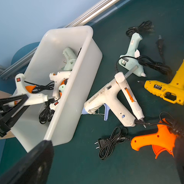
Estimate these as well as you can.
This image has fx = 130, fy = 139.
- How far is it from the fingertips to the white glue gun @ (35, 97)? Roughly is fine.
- 371 millimetres
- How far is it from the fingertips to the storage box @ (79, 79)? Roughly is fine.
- 339 millimetres
